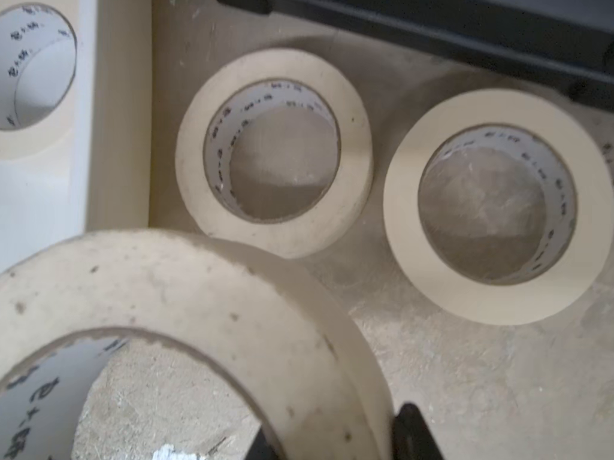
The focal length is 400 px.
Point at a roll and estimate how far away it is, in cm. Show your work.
Location: (265, 81)
Edge pixels: (182, 121), (371, 177)
Span in the image = √((371 − 182)² + (177 − 121)²) = 197 px
Physical span ≈ 11.5 cm
Distance from the camera = focal length × physical span ÷ span in the image = 400 × 11.5 ÷ 197 = 23.4 cm
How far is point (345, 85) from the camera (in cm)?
23.0
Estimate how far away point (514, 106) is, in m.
0.218
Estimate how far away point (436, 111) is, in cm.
22.2
